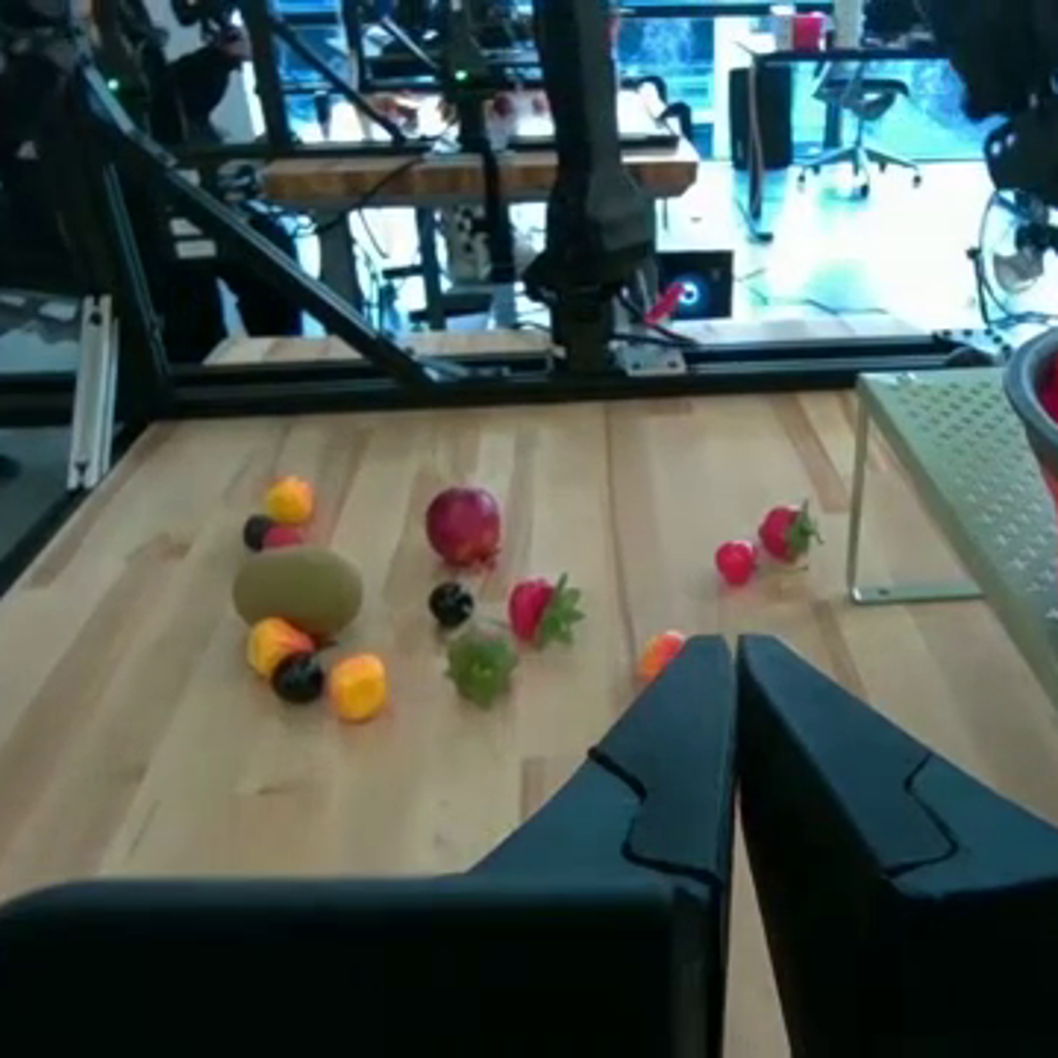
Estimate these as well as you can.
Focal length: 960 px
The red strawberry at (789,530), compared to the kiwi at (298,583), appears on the right side in the image.
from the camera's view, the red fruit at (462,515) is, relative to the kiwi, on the right.
